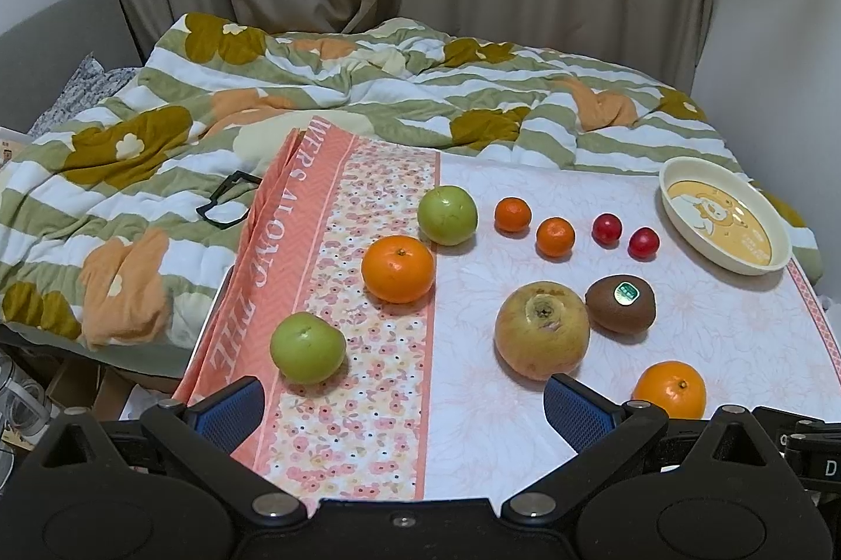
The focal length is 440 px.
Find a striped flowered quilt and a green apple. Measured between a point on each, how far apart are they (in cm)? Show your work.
Striped flowered quilt: at (87, 240), depth ≈ 67.8 cm
Green apple: at (308, 348), depth ≈ 28.5 cm
Offset across the image ≈ 55.9 cm
Depth offset = 67.8 - 28.5 = 39.3 cm
Distance = √(offset across the image² + depth offset²) = √(55.9² + 39.3²) = 68.3 cm
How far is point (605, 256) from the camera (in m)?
0.398
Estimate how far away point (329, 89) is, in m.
0.968
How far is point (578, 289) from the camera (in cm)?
37.2
